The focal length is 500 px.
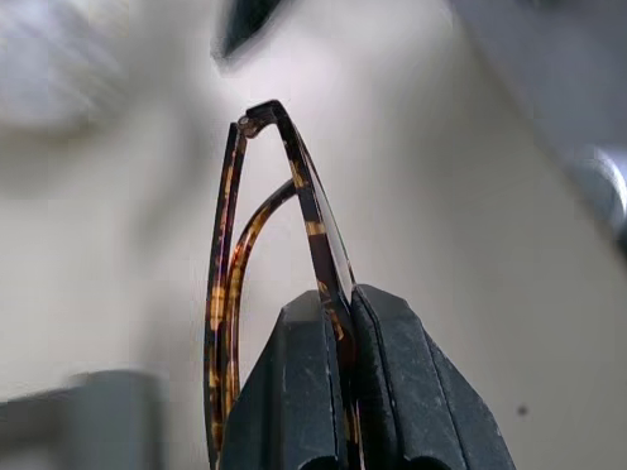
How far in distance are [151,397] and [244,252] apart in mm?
52

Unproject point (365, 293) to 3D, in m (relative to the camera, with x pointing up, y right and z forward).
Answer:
(-0.010, 0.009, 0.088)

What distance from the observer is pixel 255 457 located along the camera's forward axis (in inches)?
2.33

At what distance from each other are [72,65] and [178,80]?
5.6cm

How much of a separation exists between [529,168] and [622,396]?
0.318 feet

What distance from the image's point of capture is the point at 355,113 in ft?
0.745

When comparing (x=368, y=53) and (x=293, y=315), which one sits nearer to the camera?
(x=293, y=315)

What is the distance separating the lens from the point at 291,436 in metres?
0.059

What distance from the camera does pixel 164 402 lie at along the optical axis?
144 millimetres

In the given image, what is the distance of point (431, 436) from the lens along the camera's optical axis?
0.199 ft

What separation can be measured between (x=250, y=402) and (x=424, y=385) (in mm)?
24

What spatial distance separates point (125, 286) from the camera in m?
0.170

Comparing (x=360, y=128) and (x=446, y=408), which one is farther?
(x=360, y=128)

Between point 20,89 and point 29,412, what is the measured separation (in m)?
0.163

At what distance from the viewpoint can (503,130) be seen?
222 mm

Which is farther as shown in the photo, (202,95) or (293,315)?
(202,95)

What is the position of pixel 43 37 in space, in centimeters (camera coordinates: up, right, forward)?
(10.4, -14.2, 25.8)

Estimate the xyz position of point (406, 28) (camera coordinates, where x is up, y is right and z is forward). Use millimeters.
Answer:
(109, 49, 268)

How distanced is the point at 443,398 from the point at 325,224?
0.152 ft

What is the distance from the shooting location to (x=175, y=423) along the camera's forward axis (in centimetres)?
14.1

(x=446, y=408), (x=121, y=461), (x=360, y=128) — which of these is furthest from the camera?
(x=360, y=128)

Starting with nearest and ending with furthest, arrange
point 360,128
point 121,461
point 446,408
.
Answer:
1. point 446,408
2. point 121,461
3. point 360,128

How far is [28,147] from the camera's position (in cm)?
21.2
